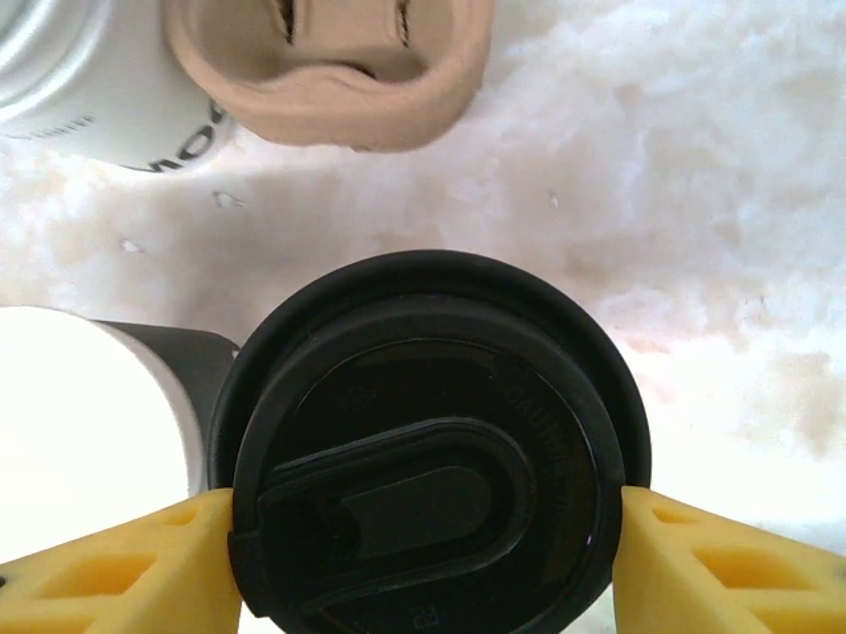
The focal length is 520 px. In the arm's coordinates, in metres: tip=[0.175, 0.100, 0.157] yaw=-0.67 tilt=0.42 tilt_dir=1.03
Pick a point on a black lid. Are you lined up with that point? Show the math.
Black lid: at (430, 462)
Where the gripper would land: (426, 518)
Offset right in the picture ≈ 0.001 m
Offset up in the picture ≈ 0.012 m
Picture right, in the arm's axes = (cos(yaw), sin(yaw)) = (cos(-0.67), sin(-0.67)) = (0.784, -0.621)
Picture up, in the arm's axes = (-sin(yaw), cos(yaw)) = (0.621, 0.784)
Move = offset right × picture right + offset up × picture up = 0.001 × (0.784, -0.621) + 0.012 × (0.621, 0.784) = (0.008, 0.009) m
Target = tip + move = (0.175, 0.100) + (0.008, 0.009) = (0.183, 0.109) m
Distance to move = √(0.008² + 0.009²) = 0.012 m
Lined up (within 0.02 m)? 0.012 < 0.02, so yes
